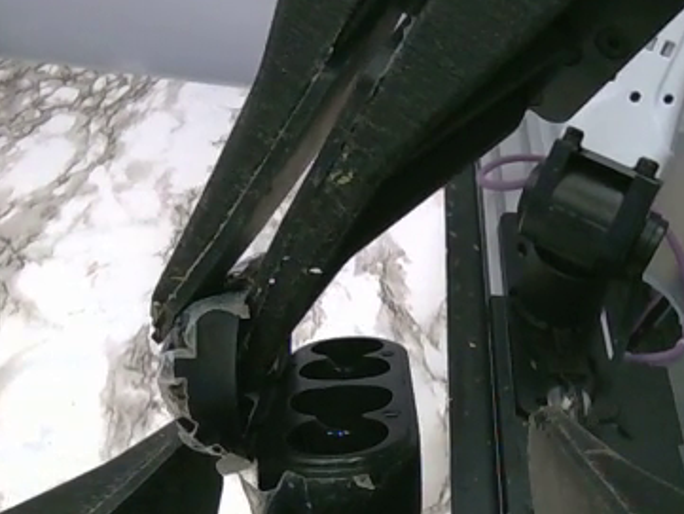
The 3D distance between the surface at (108, 0) and the surface at (16, 55) comes to 4.9 inches.
The camera sees the surface at (97, 357) at a depth of 19.4 inches.
The photo places the surface at (108, 0) at a depth of 29.0 inches.
The surface at (565, 376) is at a depth of 19.6 inches.
The photo places the surface at (90, 308) at a depth of 20.6 inches.
Depth-wise, the surface at (512, 367) exceeds the surface at (199, 473) by 14.6 inches.
From the lens, the surface at (16, 55) is about 30.9 inches away.
